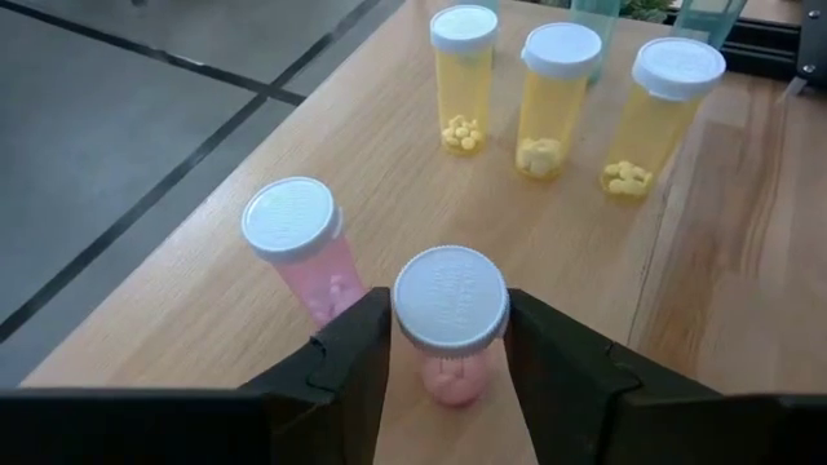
In the camera image, is it false that the pink bottle at (291,221) isn't on the white cap at (449,288)'s right? no
With zero at the image's left edge, would a horizontal ruler reading at the yellow bottle at (463,25) exceed one at the pink bottle at (291,221)? yes
Would a camera move just long enough to touch the yellow bottle at (463,25) be too short to touch the white cap at (449,288)? no
